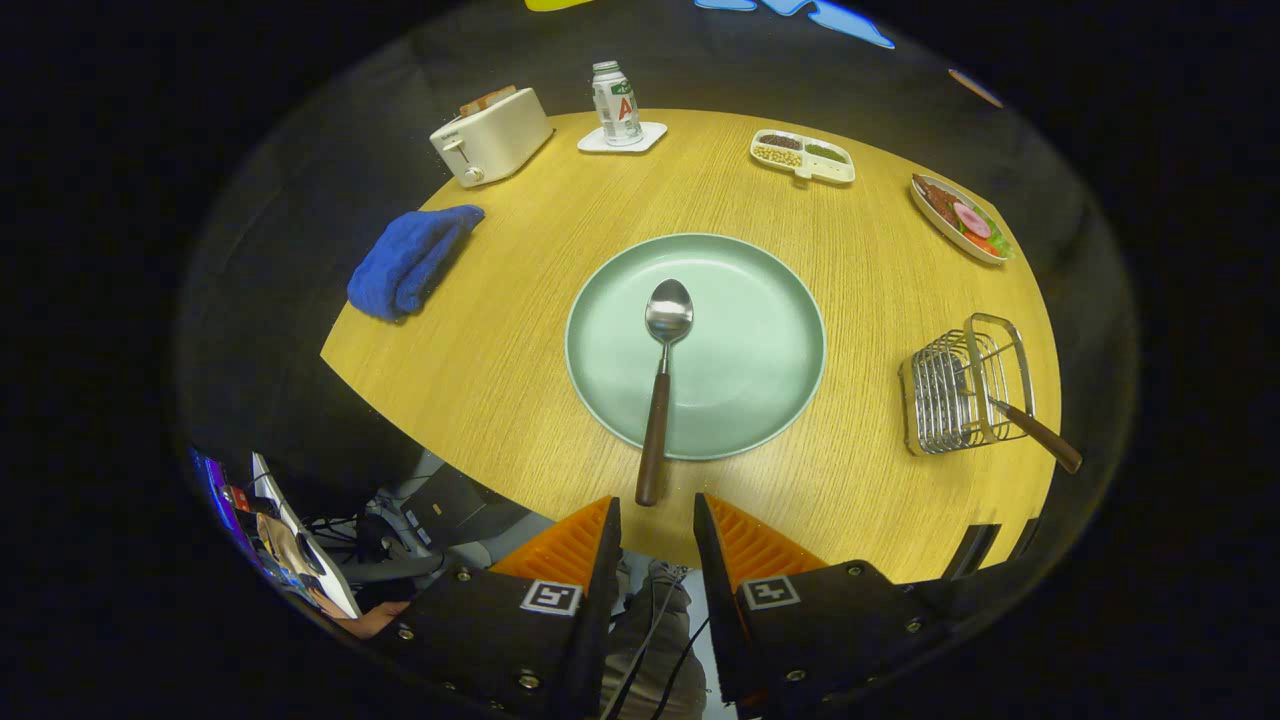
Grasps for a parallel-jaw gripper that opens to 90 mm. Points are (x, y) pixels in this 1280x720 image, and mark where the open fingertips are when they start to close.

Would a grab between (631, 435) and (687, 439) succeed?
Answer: Yes

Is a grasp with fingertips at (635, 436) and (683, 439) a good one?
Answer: Yes

